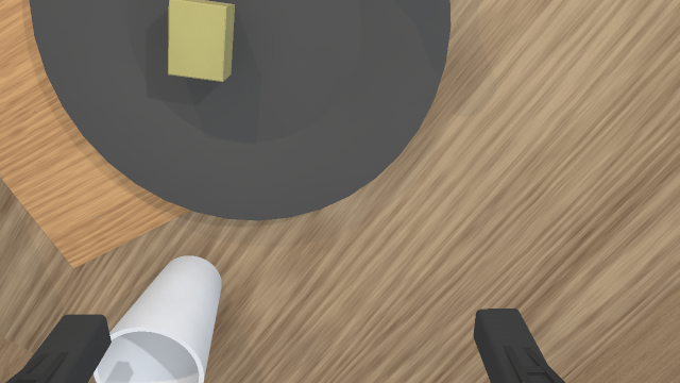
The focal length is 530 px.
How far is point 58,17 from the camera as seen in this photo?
1.059 feet

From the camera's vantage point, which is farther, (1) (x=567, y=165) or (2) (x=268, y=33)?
(1) (x=567, y=165)

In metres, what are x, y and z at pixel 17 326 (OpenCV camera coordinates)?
(-0.259, 0.108, 0.424)

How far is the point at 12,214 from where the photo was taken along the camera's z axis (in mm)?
387

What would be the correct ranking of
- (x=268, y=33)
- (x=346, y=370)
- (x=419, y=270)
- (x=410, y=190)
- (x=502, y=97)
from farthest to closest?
(x=346, y=370)
(x=419, y=270)
(x=410, y=190)
(x=502, y=97)
(x=268, y=33)

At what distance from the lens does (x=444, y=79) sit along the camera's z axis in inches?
13.87

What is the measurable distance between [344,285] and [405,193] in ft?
0.293

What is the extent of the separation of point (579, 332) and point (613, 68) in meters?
0.212

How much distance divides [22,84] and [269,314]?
24.0cm

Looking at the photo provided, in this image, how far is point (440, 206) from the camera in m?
0.387

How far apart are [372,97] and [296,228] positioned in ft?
0.374

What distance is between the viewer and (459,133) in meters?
0.366

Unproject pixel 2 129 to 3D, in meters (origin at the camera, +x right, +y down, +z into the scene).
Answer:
(-0.232, -0.043, 0.362)

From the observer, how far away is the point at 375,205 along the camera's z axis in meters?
0.387

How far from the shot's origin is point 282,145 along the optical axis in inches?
14.24

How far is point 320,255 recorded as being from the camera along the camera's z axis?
40.2cm

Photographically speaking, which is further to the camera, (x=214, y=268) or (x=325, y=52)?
(x=214, y=268)
